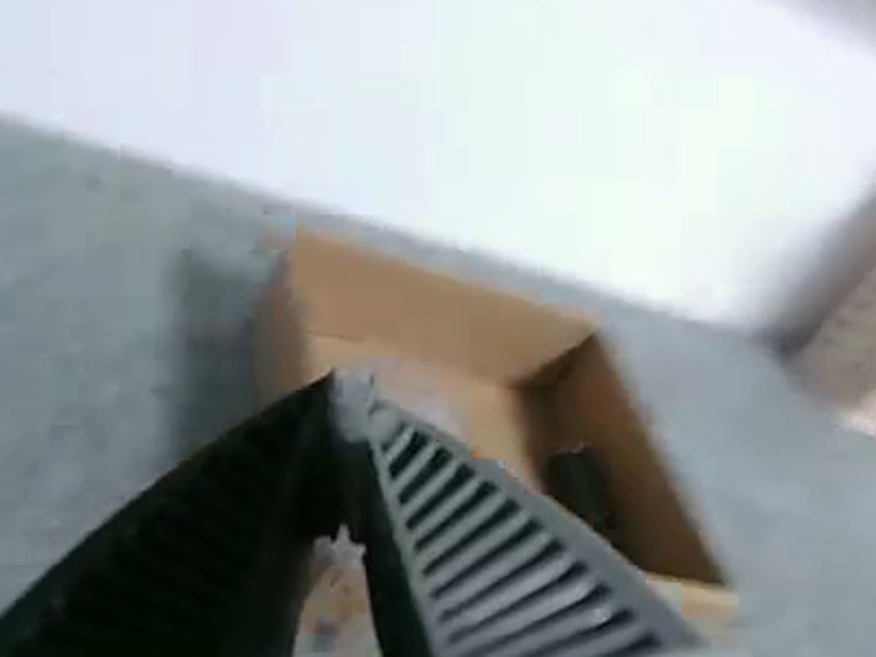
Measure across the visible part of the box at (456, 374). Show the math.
Actual size: about 17.5 cm
Edges: (274, 280), (675, 488)
Size in the image = sqrt((675 - 274)^2 + (488 - 280)^2) = 452 px
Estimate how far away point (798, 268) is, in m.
0.63
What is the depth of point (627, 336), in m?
0.57
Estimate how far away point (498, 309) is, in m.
0.43
